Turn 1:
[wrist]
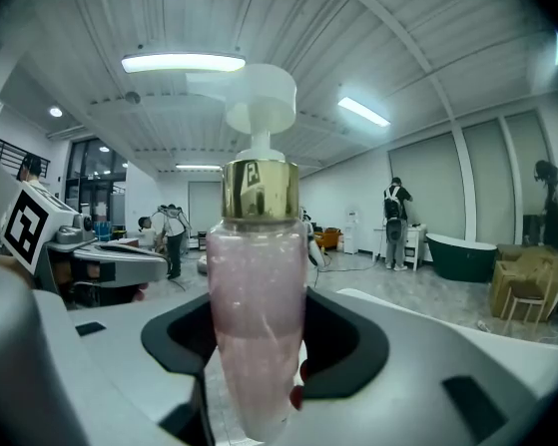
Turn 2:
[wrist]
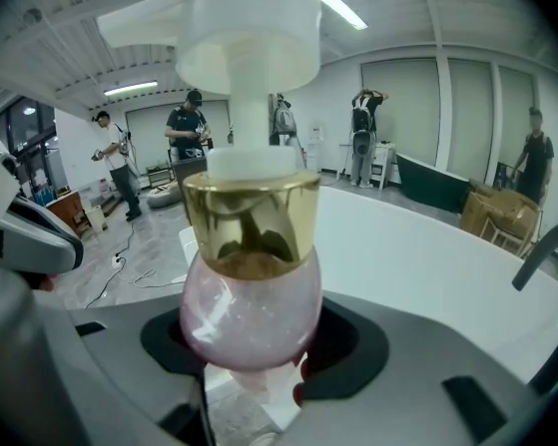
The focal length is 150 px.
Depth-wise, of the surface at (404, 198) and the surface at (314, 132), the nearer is the surface at (404, 198).
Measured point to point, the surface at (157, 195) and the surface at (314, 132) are 3.82 m apart.
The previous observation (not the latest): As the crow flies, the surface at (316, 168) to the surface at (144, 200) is 6.62 m.
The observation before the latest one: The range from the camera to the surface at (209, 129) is 2.53 m.
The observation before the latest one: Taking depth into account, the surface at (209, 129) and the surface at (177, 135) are 0.75 m apart.
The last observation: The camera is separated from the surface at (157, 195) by 2.18 m.
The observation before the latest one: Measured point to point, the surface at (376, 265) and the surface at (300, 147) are 3.45 m apart.
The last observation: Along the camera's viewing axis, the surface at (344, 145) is 2.72 m out.
